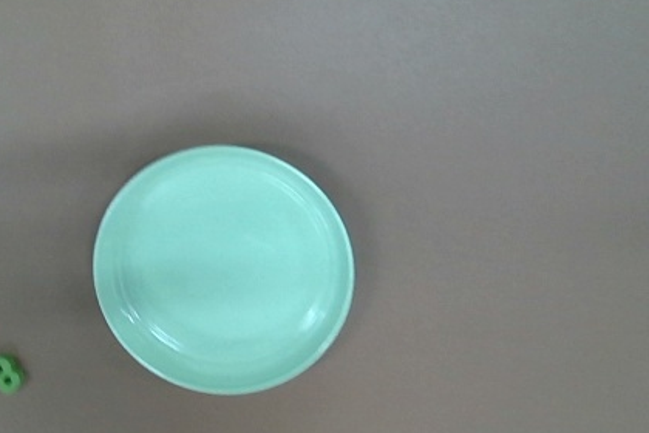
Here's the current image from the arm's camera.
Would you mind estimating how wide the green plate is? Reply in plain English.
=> I'd estimate 196mm.
